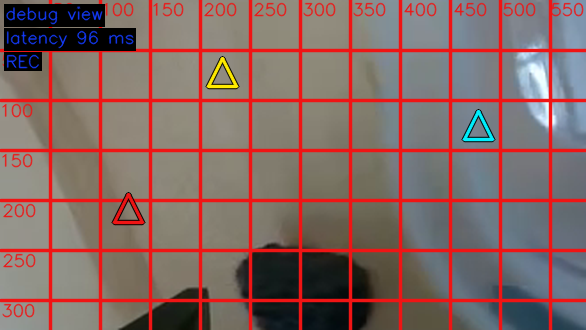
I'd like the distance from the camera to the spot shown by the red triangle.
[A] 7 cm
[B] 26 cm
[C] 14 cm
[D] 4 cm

[C]

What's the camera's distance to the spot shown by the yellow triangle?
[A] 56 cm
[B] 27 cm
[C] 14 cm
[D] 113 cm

[C]

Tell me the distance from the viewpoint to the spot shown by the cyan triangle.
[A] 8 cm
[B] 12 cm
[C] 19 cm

[B]

